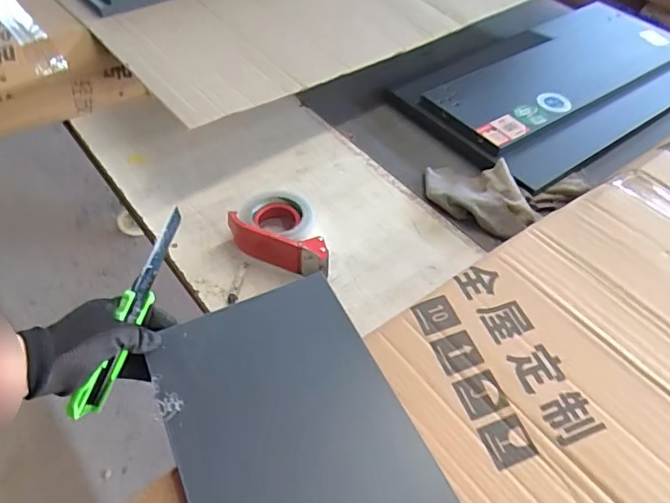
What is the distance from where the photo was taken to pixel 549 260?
0.598 meters

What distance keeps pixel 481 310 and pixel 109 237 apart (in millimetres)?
1431

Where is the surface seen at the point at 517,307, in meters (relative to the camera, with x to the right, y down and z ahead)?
(0.201, 0.062, 0.561)

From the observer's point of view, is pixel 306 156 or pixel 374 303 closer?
pixel 374 303

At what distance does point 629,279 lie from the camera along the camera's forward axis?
0.585 m

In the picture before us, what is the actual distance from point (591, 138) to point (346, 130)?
0.431m

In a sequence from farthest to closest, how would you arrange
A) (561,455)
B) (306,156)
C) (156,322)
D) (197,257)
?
(306,156) → (197,257) → (156,322) → (561,455)

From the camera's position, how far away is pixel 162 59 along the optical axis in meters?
0.904

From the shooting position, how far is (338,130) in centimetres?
91.8

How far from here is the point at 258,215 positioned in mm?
769

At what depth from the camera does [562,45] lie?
40.19 inches

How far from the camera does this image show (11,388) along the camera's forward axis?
1.167 meters

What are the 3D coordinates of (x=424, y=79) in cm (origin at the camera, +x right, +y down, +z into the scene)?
(17.2, -32.9, 97.7)

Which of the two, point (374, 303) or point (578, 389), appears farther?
point (374, 303)

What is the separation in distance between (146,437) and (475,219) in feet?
3.132

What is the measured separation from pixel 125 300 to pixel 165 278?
0.379 meters

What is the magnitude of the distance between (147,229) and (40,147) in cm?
117.2

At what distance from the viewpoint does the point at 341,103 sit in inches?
38.08

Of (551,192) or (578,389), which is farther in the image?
(551,192)

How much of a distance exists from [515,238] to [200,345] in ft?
1.297

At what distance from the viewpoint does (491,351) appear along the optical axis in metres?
0.524

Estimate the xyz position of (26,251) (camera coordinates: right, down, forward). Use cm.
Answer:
(-107.6, 0.2, 177.9)

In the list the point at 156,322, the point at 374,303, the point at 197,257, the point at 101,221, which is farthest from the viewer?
the point at 101,221
